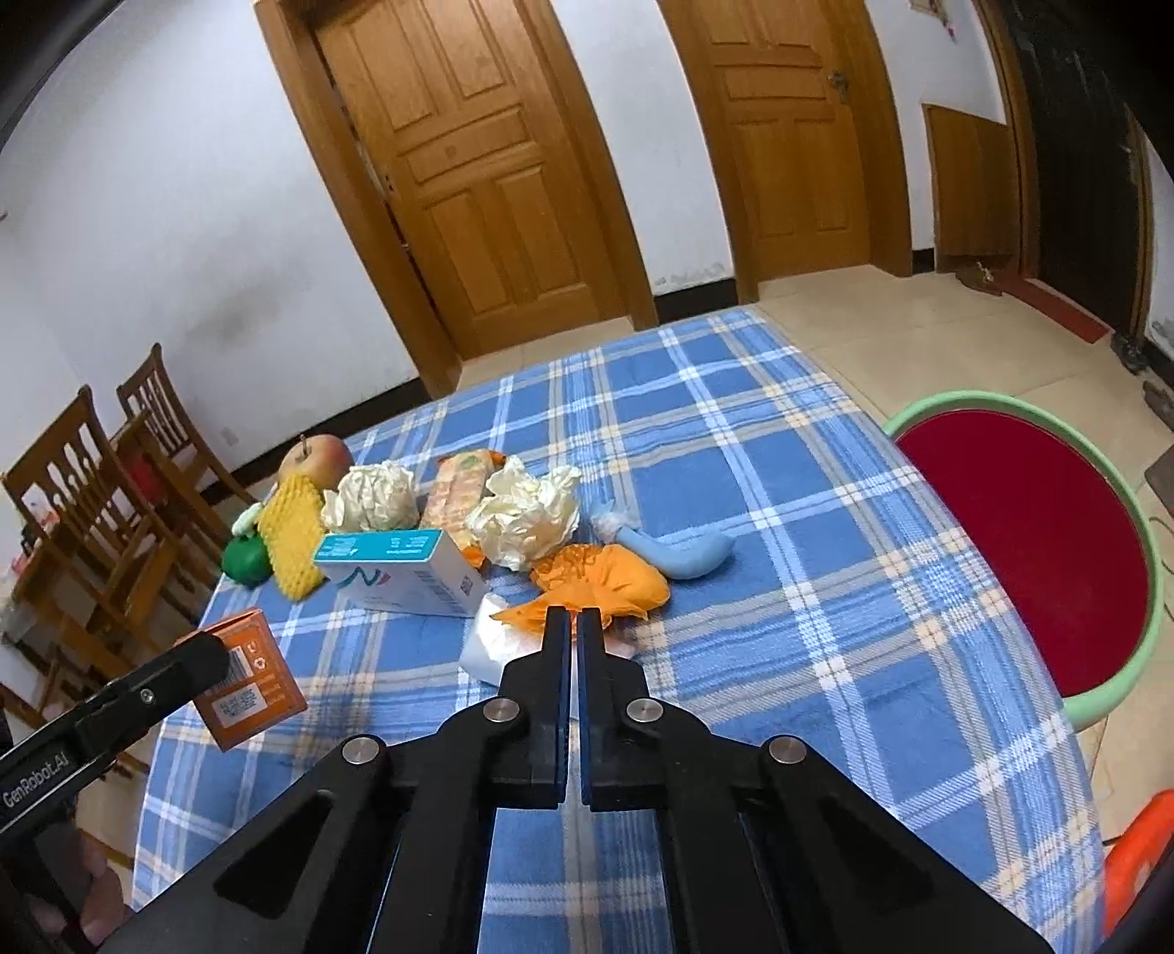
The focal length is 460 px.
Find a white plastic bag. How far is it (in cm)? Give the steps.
Pixel: (527, 518)
Endpoints: (499, 564), (548, 474)
Size in pixels = sqrt((548 - 499)^2 + (564 - 474)^2) = 102 px
Physical size: about 4.8 cm
Depth = focal length * physical size / size in pixels = 460 * 4.8 / 102 = 21.6 cm
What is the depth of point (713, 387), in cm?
30.3
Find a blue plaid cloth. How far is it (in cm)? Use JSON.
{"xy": [858, 627], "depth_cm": 15.4}
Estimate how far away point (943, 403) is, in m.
0.241
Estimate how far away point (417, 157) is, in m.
1.359
